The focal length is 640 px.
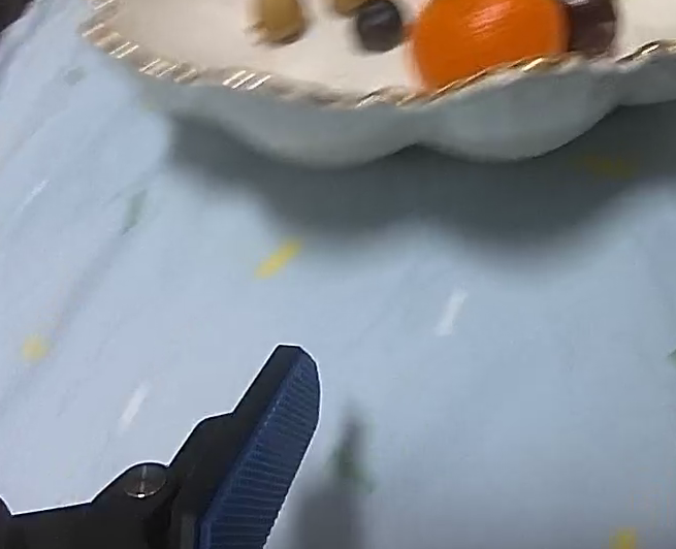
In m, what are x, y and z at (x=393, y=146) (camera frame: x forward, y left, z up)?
(0.152, -0.013, 0.031)

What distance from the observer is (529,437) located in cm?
13.9

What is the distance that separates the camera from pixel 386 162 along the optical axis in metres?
0.194

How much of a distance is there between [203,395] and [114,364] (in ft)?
0.113

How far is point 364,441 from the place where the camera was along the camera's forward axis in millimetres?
151

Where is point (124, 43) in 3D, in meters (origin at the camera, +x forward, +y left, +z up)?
(0.158, 0.061, 0.058)

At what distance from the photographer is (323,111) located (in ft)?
0.436

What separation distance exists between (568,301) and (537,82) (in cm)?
6.5

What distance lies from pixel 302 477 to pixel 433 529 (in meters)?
0.034

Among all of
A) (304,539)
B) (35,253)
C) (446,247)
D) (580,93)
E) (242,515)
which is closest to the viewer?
(242,515)

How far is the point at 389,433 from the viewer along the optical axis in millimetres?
150

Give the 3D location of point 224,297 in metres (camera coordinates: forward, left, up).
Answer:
(0.186, 0.034, -0.007)

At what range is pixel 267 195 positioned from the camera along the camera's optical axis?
0.201 metres

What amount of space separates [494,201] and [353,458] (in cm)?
8.2

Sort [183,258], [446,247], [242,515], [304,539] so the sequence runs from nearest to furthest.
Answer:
[242,515], [304,539], [446,247], [183,258]

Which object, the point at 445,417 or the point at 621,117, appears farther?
the point at 621,117

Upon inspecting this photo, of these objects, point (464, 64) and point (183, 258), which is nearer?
point (464, 64)

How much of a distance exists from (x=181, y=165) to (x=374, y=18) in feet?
0.282

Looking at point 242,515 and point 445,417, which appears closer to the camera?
point 242,515

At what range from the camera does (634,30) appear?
7.36 inches

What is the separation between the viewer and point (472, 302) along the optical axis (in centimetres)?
16.2

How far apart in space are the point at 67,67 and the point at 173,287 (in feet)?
0.536

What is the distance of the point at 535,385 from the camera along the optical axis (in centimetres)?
14.5
